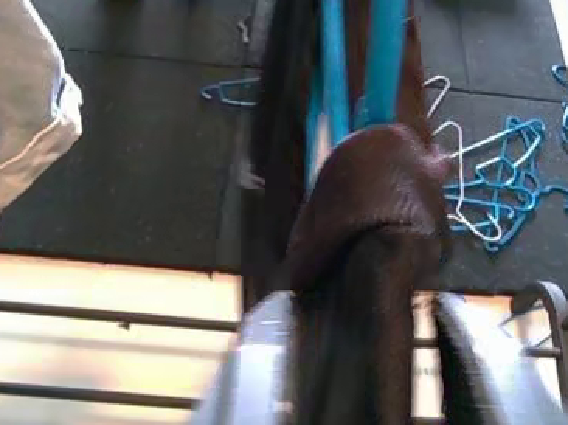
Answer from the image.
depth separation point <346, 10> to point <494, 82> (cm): 103.2
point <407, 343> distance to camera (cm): 8.7
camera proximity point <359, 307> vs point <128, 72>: point <359, 307>
